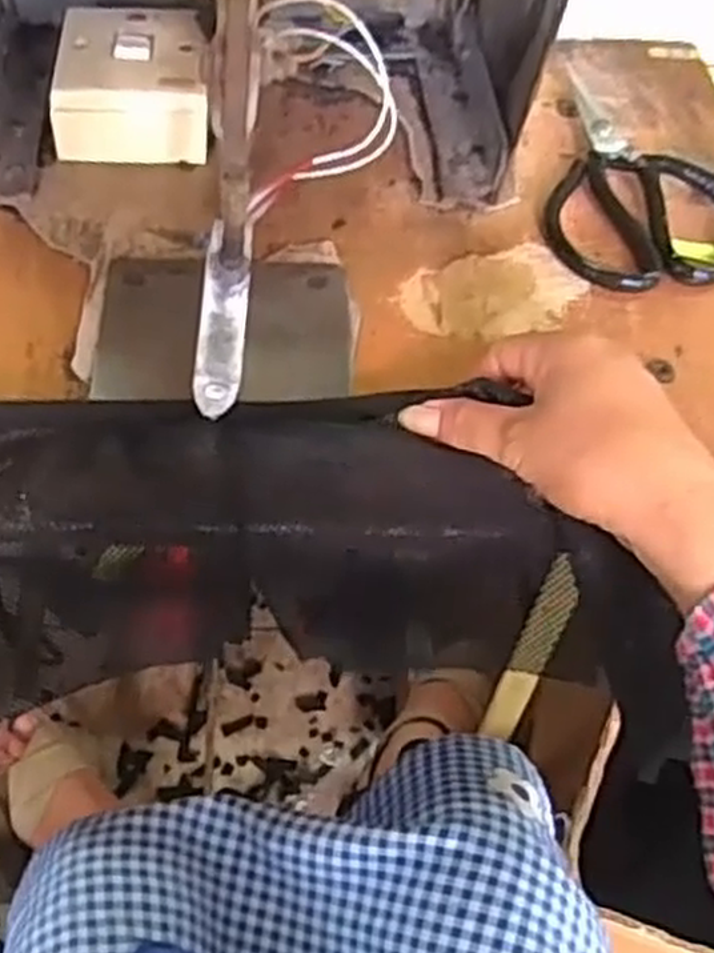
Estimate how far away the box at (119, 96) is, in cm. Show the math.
Opposite edges: (49, 91), (208, 91)
True size ~ 9.2 cm
Apparent size = 208 - 49 = 159 px
Focal length ~ 980 px
Depth = focal length * true size / apparent size = 980 * 9.2 / 159 = 56.7 cm
